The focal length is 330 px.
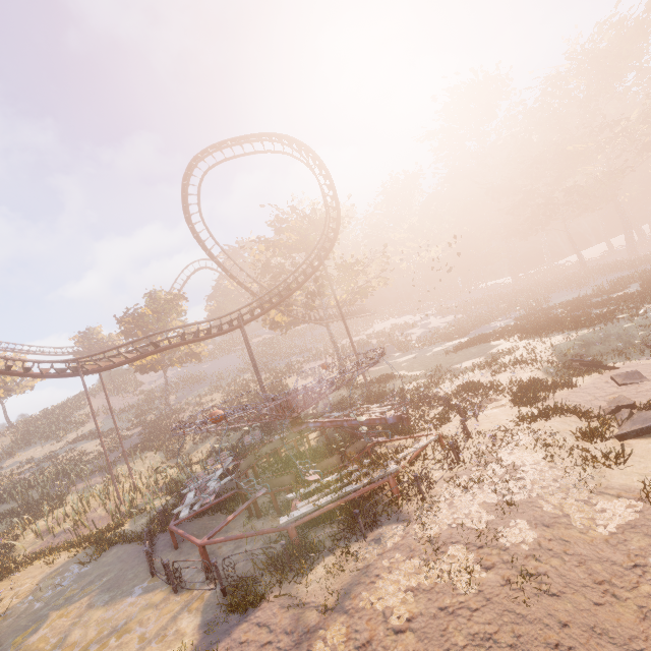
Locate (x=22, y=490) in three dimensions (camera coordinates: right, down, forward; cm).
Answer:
(-2721, 1486, 2927)

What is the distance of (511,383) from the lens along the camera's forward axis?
53.0ft

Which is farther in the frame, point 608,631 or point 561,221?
point 561,221

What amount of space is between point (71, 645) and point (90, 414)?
51695mm

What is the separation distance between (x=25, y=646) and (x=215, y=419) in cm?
788

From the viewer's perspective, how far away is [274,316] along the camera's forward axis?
116 feet

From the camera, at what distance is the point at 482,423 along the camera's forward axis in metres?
12.9

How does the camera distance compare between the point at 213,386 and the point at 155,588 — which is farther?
the point at 213,386

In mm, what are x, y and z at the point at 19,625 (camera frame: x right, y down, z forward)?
(-9912, 9714, 10555)

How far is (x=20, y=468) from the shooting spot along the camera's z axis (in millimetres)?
36719

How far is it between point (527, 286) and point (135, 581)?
59.9 metres

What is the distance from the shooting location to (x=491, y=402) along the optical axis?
14.9 m

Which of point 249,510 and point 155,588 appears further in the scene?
point 249,510

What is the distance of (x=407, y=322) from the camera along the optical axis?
5212cm

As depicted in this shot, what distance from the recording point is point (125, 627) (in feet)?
28.3

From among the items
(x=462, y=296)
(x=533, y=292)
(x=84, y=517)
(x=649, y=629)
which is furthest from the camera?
(x=462, y=296)

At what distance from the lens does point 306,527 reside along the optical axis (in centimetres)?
992

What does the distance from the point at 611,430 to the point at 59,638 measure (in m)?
17.0

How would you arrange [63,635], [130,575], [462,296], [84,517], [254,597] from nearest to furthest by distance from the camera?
1. [254,597]
2. [63,635]
3. [130,575]
4. [84,517]
5. [462,296]

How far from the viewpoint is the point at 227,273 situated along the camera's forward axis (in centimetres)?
3152

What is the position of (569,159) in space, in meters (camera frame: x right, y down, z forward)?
(36.79, -25.12, 49.16)

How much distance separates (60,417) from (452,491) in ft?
205

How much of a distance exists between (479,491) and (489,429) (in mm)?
3887
